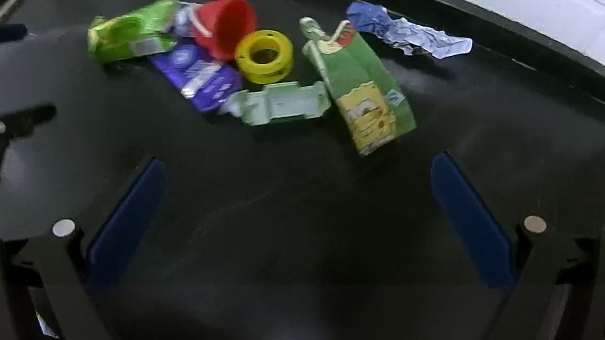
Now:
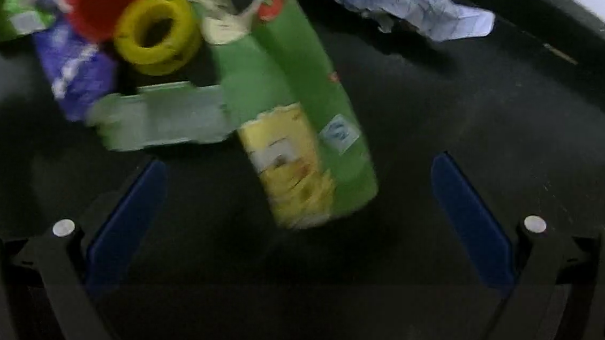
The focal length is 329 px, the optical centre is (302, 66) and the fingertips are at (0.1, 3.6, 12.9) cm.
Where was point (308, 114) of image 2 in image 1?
[378, 87]
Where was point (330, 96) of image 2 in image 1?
[387, 82]
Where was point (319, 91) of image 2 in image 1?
[381, 78]
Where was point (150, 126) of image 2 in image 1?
[274, 108]
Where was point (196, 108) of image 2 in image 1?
[301, 98]
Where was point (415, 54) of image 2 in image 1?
[426, 69]
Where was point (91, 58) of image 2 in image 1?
[216, 70]
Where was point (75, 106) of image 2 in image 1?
[209, 101]
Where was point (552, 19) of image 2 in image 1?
[514, 40]
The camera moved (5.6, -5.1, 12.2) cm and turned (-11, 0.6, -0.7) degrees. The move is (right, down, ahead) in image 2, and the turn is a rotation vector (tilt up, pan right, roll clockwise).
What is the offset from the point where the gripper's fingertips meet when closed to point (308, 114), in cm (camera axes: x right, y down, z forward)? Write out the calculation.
Same point in image 1: (378, 87)
Lens distortion: small
With the camera's turn undone = (378, 87) rotated by (11, -0.6, 0.7) degrees = (375, 25)
Shift in y = 25 − 114 = -89 px
Pixels from centre = 25 − 66 = -41 px
Depth = (focal length × move down − pixels from centre × move ahead) / shift = (329 × (-5.1) − (-41) × 12.2) / (-89) = (-1677.9 − (-500.2)) / (-89) = -1177.7 / (-89) = 13.2 cm
Right of the camera = (x − centre x) × depth / focal length = (308 − 302) × 13.2 / 329 = 0.2 cm
Down from the camera = (y − centre y) × depth / focal length = (114 − 66) × 13.2 / 329 = 1.9 cm
Offset = (right, down, depth) − fingertips = (0.2, 1.9, 13.2) − (0.1, 3.6, 12.9) = (0.1, -1.7, 0.3) cm
Would closing now pinch that exact spot? maybe
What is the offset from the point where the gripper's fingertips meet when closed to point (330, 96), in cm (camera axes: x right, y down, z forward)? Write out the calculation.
Same point in image 1: (387, 82)
Lens distortion: small
With the camera's turn undone = (387, 82) rotated by (11, -0.6, 0.7) degrees = (384, 20)
Shift in y = 20 − 96 = -76 px
Pixels from centre = 20 − 66 = -46 px
Depth = (focal length × move down − pixels from centre × move ahead) / shift = (329 × (-5.1) − (-46) × 12.2) / (-76) = (-1677.9 − (-561.2)) / (-76) = -1116.7 / (-76) = 14.7 cm
Right of the camera = (x − centre x) × depth / focal length = (330 − 302) × 14.7 / 329 = 1.3 cm
Down from the camera = (y − centre y) × depth / focal length = (96 − 66) × 14.7 / 329 = 1.3 cm
Offset = (right, down, depth) − fingertips = (1.3, 1.3, 14.7) − (0.1, 3.6, 12.9) = (1.2, -2.3, 1.8) cm
Would closing now pinch that exact spot? no
